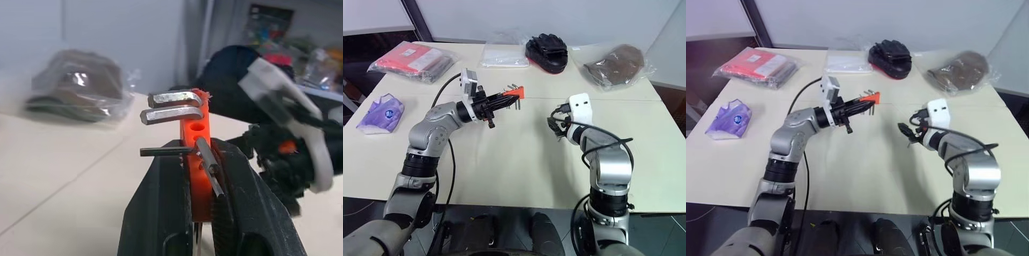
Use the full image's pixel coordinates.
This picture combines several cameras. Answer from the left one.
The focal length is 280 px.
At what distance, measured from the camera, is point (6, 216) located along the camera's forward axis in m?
0.28

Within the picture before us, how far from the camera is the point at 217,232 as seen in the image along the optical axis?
0.07 meters

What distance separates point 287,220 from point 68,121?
1.524ft

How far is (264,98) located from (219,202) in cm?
16.0

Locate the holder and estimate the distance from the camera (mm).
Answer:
(196, 140), 85 mm

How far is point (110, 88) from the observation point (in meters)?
0.54

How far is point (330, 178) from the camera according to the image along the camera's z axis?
0.22 metres

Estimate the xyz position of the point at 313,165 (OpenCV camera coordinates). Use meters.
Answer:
(0.108, 0.029, 0.212)

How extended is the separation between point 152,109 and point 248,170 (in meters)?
0.03

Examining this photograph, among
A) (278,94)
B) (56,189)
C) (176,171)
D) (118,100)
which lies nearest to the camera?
(176,171)

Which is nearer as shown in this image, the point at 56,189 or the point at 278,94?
the point at 278,94

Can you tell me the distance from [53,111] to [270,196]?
482mm

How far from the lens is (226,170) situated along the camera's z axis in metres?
0.07

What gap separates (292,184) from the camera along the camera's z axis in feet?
0.70

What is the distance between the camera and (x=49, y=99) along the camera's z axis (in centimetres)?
46.7

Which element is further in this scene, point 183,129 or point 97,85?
point 97,85

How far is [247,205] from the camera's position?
65 mm

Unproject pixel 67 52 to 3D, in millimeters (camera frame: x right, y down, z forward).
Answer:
(-210, -154, 562)
